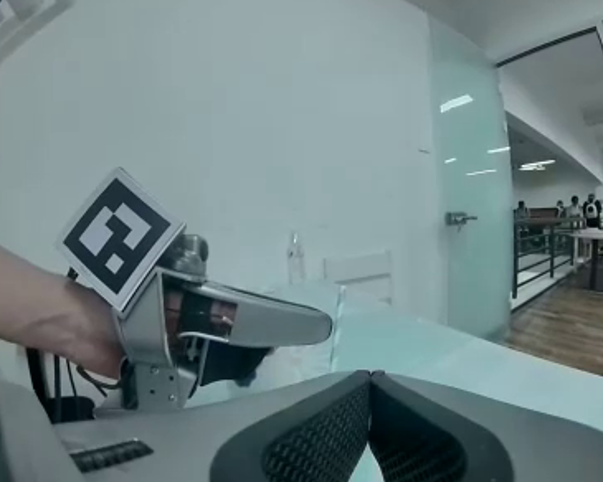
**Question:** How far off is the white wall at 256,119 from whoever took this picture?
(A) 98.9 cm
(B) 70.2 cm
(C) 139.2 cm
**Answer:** (A)

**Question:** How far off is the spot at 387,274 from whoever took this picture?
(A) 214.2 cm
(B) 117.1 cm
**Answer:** (B)

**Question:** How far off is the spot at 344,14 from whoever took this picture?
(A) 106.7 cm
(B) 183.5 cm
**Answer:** (A)

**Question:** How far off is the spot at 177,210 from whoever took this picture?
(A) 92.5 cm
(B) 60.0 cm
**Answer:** (A)

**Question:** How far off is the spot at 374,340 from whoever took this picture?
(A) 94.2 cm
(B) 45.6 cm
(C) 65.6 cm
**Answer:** (B)

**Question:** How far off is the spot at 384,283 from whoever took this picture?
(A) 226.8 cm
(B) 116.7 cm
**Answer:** (B)

